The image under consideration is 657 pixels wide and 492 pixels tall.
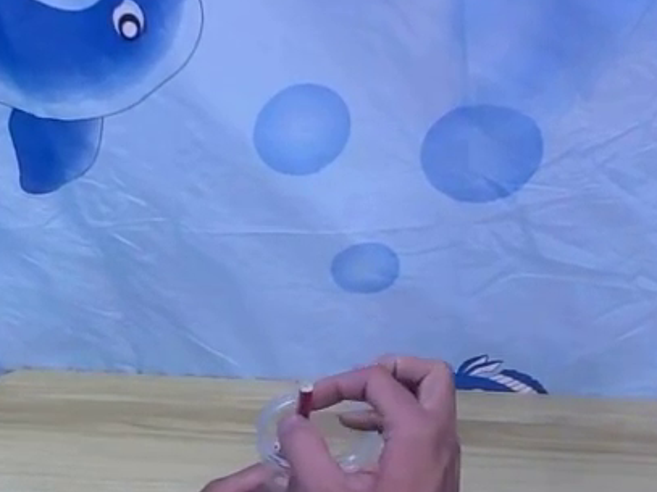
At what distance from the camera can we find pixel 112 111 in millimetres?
583

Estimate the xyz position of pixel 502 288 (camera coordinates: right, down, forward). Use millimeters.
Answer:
(148, 41, 638)

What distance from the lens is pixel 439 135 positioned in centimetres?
57.8

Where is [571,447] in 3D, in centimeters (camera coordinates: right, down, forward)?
(21.1, 19.3, 62.5)

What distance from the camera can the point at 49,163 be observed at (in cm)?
62.2

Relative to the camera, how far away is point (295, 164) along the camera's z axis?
593 millimetres

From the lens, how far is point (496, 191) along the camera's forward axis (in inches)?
23.29

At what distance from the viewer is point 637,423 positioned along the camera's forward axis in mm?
655

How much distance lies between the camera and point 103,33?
1.828 ft

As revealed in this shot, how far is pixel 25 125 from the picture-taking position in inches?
23.86

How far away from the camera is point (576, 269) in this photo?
619mm
